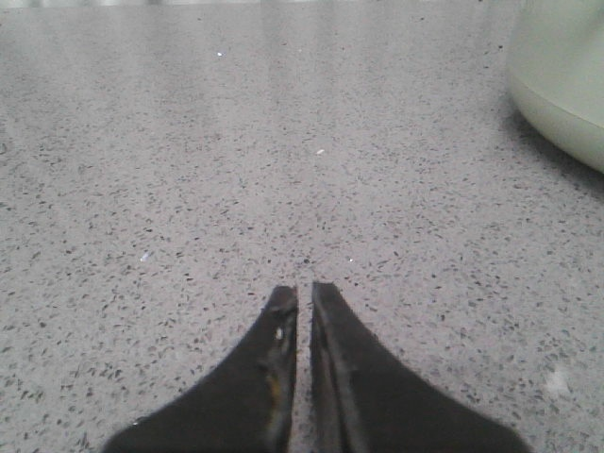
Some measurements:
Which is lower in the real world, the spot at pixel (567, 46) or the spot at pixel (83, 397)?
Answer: the spot at pixel (83, 397)
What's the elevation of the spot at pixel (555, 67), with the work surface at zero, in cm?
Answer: 5.6 cm
